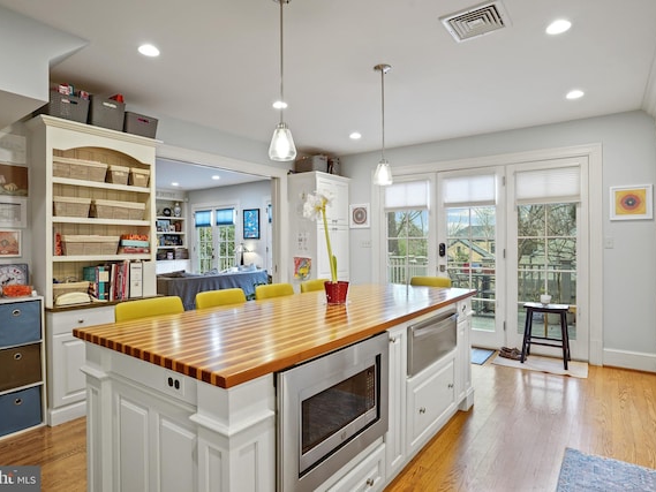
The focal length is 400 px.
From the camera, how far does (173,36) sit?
7.92 feet

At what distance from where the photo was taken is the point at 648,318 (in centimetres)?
378

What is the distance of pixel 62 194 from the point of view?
312cm

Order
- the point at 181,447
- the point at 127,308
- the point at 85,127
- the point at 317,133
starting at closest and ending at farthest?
the point at 181,447 → the point at 127,308 → the point at 85,127 → the point at 317,133

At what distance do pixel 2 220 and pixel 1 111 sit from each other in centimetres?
81

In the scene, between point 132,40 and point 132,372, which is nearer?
point 132,372

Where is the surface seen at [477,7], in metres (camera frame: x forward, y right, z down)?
(2.13, 0.81, -1.28)

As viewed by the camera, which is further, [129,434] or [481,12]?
[481,12]

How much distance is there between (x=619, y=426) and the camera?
266cm

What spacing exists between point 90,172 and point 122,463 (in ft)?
7.74

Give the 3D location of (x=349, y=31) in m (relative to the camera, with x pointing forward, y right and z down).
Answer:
(2.38, 0.13, -1.29)

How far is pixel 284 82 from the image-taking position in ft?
10.2

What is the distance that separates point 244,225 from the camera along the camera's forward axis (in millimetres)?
8650

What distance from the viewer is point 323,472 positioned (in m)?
1.46

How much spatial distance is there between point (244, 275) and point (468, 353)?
485cm

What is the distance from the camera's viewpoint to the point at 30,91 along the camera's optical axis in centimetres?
228

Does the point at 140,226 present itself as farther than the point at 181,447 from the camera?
Yes

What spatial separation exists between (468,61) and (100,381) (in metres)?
2.91

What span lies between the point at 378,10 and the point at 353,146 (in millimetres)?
3071

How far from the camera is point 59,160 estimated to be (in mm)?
2906

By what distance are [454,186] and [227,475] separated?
4.40 meters

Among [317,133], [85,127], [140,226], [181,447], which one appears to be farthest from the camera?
[317,133]

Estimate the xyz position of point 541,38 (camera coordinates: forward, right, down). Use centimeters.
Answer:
(246, 133, -129)
